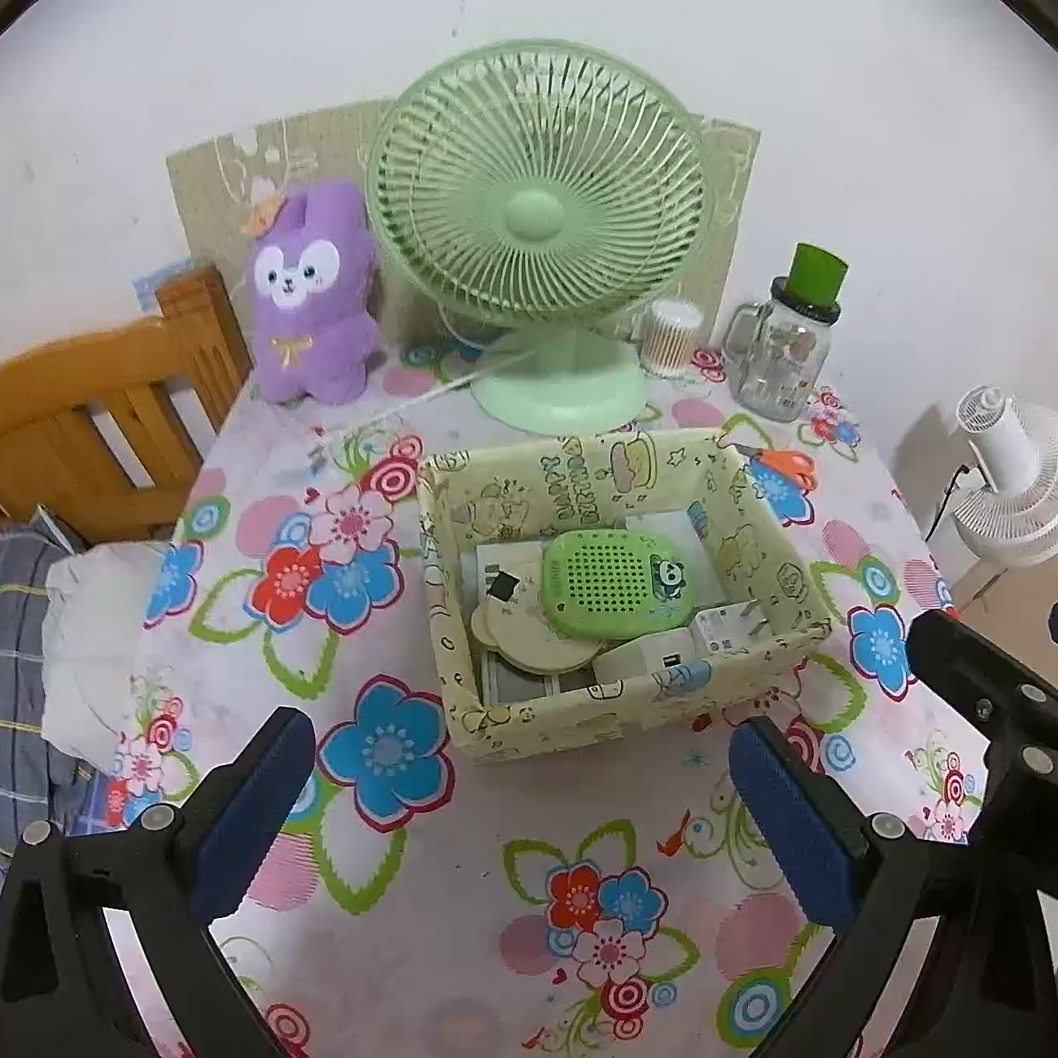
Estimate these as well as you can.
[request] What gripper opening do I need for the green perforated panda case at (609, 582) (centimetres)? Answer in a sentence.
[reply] The green perforated panda case at (609, 582) measures 8.7 centimetres across.
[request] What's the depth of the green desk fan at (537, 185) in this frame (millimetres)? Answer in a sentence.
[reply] Relative to the camera, the green desk fan at (537, 185) sits at a depth of 214 millimetres.
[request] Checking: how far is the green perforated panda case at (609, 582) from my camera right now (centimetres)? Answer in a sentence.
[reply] The estimated depth of the green perforated panda case at (609, 582) from the camera is 28.9 centimetres.
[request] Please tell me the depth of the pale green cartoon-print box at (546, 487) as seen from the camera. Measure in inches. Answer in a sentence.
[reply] From the lens, the pale green cartoon-print box at (546, 487) is about 11.9 inches away.
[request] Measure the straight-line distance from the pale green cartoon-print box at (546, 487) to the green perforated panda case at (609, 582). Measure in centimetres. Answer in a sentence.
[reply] A straight line from the pale green cartoon-print box at (546, 487) to the green perforated panda case at (609, 582) would be 7.0 centimetres long.
